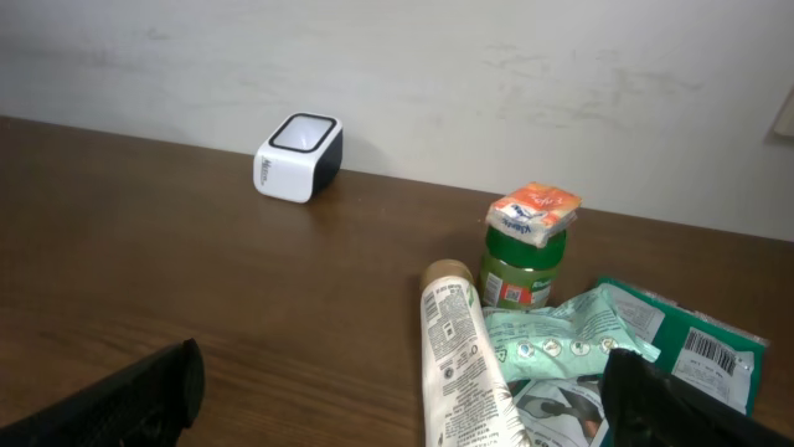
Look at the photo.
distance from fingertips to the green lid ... 0.256 m.
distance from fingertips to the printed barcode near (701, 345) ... 0.354 m.
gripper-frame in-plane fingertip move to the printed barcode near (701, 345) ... Right by 0.254 m / down by 0.159 m.
